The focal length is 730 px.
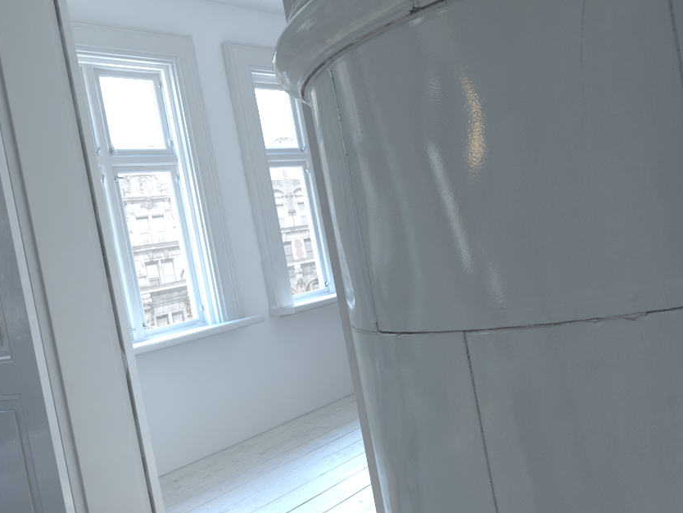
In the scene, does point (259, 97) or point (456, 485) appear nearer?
point (456, 485)

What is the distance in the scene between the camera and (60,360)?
2447 mm

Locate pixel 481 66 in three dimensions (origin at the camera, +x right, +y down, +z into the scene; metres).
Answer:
(0.13, -0.18, 0.68)

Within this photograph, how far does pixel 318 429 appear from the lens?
4.42 meters

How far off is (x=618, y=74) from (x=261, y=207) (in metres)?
4.23

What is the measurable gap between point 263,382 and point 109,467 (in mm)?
2173

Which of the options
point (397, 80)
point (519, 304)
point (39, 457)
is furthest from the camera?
point (39, 457)

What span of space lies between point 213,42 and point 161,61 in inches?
20.4

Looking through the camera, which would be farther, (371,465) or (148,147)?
(148,147)

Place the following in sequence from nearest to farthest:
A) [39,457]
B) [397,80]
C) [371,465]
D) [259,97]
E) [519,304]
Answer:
[519,304]
[397,80]
[371,465]
[39,457]
[259,97]

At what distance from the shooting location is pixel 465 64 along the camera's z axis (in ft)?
2.25

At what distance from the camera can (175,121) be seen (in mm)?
4427

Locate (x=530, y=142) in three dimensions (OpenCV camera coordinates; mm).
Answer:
(171, -103, 661)

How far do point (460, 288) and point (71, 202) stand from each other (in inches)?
84.5

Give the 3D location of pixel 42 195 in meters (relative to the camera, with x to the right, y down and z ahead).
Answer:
(-1.02, -0.21, 2.48)

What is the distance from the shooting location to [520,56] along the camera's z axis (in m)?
0.66

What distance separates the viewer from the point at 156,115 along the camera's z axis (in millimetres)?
4425

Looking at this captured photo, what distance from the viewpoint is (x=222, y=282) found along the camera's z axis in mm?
4453

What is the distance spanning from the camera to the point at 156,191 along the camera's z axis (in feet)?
14.3

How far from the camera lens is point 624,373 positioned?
2.11 feet

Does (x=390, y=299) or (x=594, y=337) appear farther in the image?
(x=390, y=299)

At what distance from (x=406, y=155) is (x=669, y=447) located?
37cm

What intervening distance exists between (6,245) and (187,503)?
5.34ft
